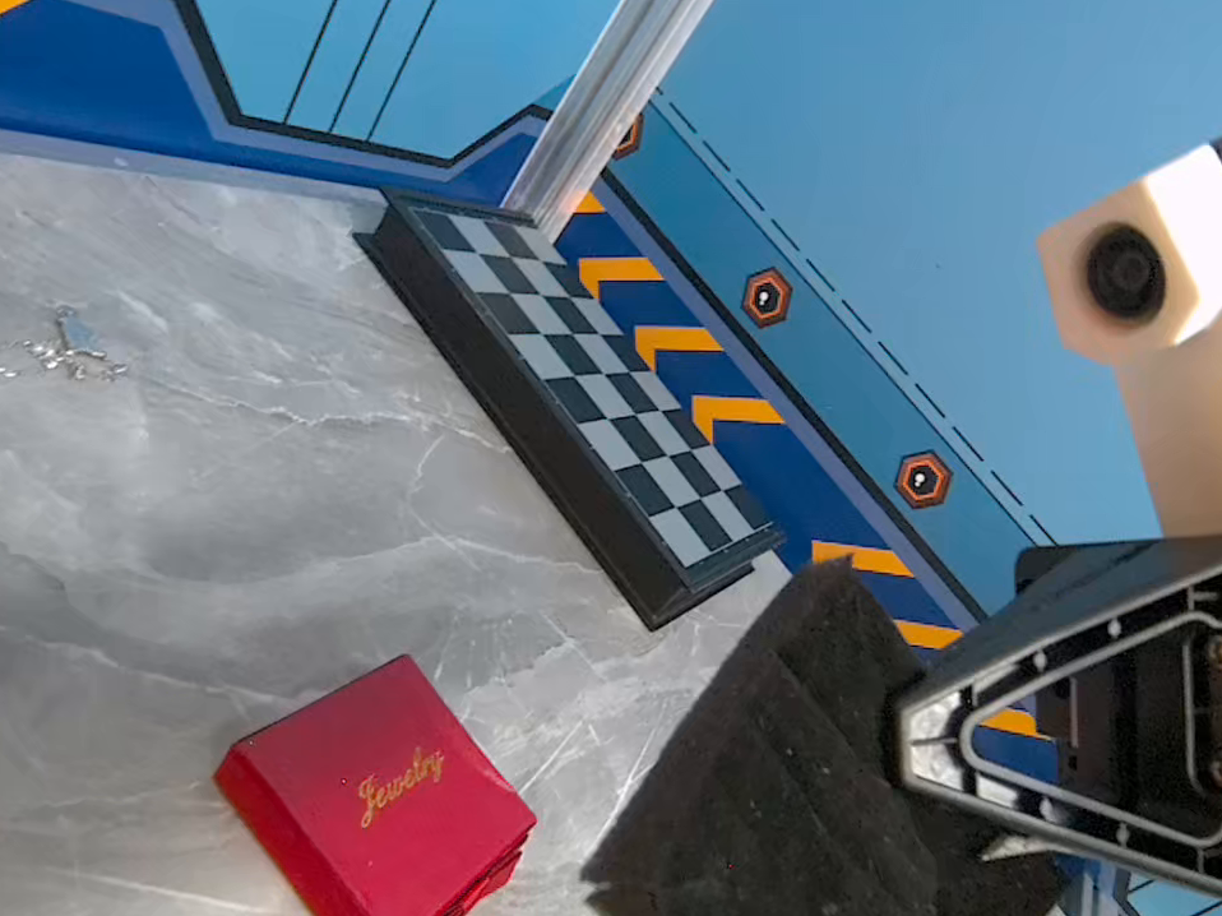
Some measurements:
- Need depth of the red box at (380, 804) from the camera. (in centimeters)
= 30.8
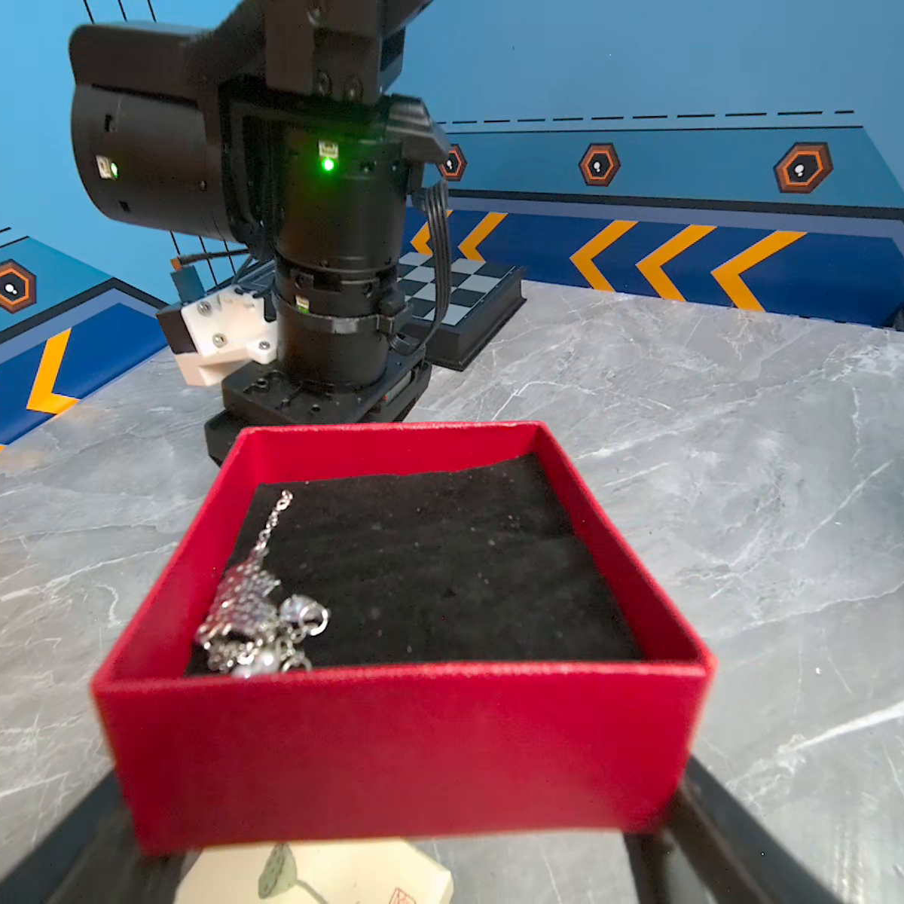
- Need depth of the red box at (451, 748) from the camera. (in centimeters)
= 6.5
